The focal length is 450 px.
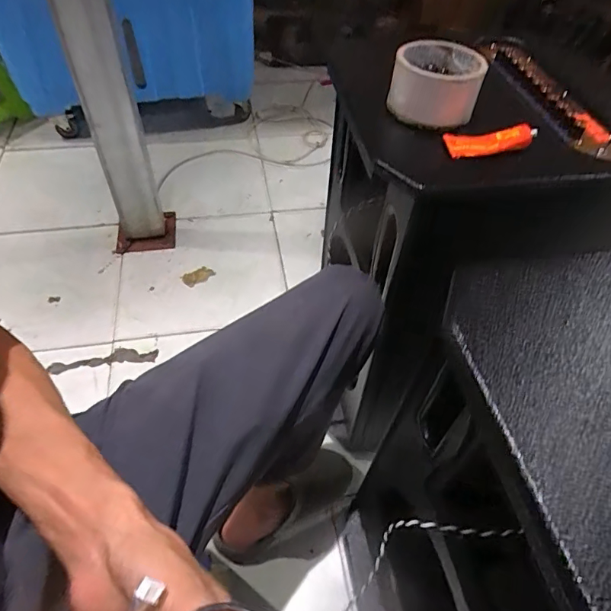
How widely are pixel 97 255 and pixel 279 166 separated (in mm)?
577

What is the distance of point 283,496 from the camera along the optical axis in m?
0.685

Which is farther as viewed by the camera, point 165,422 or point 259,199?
point 259,199

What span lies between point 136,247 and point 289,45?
1221 mm

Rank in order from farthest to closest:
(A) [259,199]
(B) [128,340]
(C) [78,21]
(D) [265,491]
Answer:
(A) [259,199] > (B) [128,340] > (C) [78,21] > (D) [265,491]

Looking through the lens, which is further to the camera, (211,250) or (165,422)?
(211,250)

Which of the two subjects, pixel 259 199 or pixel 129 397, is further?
pixel 259 199

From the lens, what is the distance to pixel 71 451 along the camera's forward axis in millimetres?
293

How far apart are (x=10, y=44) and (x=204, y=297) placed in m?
0.816

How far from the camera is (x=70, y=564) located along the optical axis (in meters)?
0.258

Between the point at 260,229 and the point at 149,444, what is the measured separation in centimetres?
89.5

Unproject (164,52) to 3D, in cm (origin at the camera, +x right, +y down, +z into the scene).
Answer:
(-38.7, -69.8, 124.6)

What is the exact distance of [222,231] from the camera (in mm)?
1203

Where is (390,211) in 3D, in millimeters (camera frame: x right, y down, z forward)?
(92, -102, 489)

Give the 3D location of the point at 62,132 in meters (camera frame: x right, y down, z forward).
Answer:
(-0.736, -0.523, 1.372)

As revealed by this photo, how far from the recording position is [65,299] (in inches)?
40.96

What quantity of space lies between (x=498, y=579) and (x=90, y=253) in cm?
108.9

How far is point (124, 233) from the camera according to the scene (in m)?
1.131

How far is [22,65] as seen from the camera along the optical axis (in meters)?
1.181

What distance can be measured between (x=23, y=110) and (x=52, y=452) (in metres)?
1.468

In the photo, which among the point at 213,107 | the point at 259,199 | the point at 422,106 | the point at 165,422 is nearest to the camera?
the point at 165,422

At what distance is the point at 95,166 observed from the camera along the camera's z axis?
50.88 inches

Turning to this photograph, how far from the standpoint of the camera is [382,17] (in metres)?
1.512
